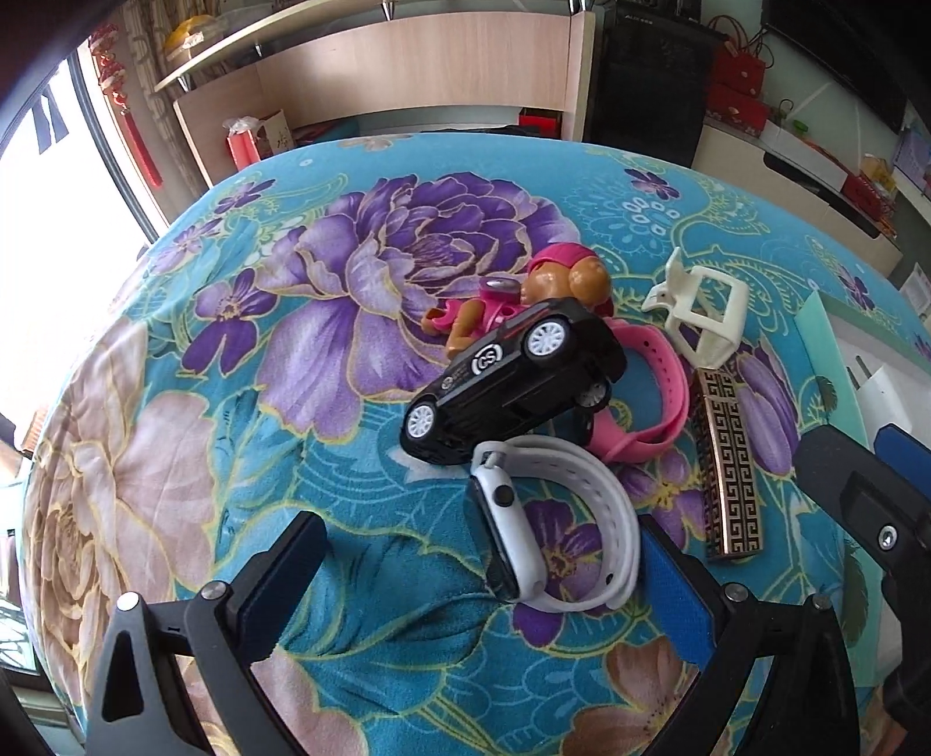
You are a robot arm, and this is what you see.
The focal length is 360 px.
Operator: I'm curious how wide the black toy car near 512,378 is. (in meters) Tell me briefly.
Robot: Something like 0.032 meters.
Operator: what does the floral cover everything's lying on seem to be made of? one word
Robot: Fabric
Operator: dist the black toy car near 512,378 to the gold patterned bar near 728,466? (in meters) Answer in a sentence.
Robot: I get 0.092 meters.
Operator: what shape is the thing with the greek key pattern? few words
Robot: long thin rectangular bar
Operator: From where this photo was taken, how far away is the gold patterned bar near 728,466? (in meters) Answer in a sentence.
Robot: Its depth is about 0.109 meters.
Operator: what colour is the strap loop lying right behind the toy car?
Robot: The strap behind the car is pink.
